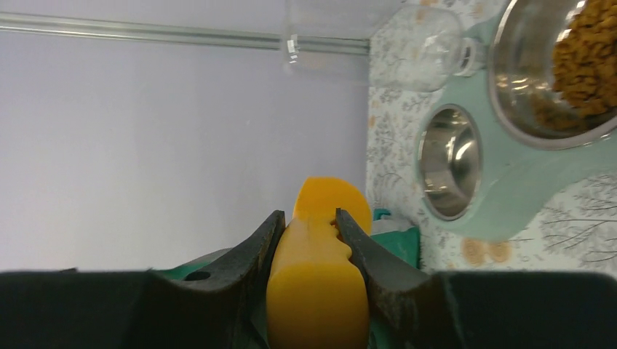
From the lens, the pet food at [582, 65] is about 21.6 cm away.
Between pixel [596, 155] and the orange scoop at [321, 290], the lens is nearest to the orange scoop at [321, 290].
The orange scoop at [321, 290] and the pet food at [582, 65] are 25.5 cm apart.
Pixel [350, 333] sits 8.0 cm from the camera.
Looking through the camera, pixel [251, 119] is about 76.6 cm away.
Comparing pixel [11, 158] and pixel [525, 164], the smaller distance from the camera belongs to pixel [525, 164].
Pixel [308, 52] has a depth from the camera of 24.3 cm.
